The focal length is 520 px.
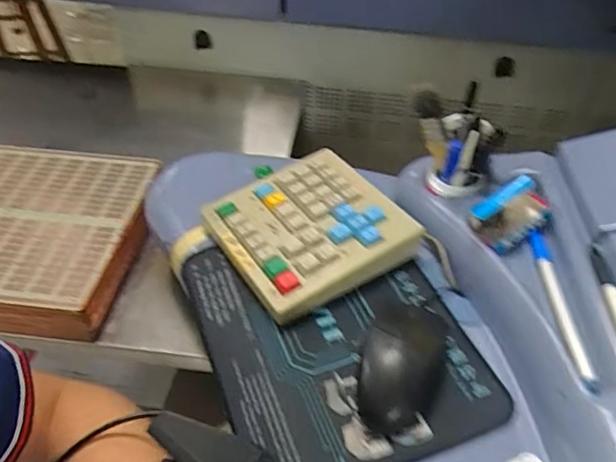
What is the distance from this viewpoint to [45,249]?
1.918 feet

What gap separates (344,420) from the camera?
1.246 ft

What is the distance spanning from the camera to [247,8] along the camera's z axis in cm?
88.0

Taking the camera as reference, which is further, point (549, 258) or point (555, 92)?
point (555, 92)

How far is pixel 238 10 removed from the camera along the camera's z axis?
0.886 metres

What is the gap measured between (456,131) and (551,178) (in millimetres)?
103

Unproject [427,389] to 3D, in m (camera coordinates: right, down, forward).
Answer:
(0.090, 0.120, 0.391)

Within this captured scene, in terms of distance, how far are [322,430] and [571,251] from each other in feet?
0.806

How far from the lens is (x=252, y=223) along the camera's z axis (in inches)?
19.61

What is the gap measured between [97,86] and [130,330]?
0.556m

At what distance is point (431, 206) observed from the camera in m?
0.512

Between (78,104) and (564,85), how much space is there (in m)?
0.822

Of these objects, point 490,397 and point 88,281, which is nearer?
point 490,397

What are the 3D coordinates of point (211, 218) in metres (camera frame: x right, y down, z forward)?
(-0.094, -0.012, 0.510)

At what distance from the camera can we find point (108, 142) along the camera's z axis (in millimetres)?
868

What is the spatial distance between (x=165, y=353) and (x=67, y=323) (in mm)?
106

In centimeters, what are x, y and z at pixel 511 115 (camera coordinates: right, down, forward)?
(37.8, -21.5, 96.2)

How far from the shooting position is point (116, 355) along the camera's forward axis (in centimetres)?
56.3

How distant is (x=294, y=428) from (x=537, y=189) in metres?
0.293

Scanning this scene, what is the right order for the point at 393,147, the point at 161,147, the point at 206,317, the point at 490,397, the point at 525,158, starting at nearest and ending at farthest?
the point at 490,397 → the point at 206,317 → the point at 525,158 → the point at 161,147 → the point at 393,147

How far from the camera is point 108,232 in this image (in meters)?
0.602

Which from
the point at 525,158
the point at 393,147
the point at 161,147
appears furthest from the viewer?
the point at 393,147

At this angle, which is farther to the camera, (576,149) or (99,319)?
(99,319)
